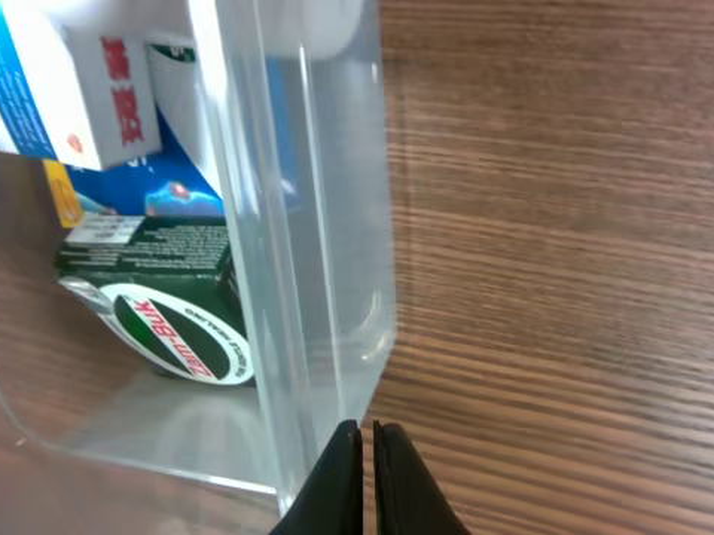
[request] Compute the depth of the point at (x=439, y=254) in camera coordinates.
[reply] 17 cm
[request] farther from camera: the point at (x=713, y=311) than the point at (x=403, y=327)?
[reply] No
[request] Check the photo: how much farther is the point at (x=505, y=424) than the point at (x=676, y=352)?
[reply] 3 cm
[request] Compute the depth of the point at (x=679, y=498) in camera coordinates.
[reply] 17 cm
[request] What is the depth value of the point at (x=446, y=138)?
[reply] 15 cm
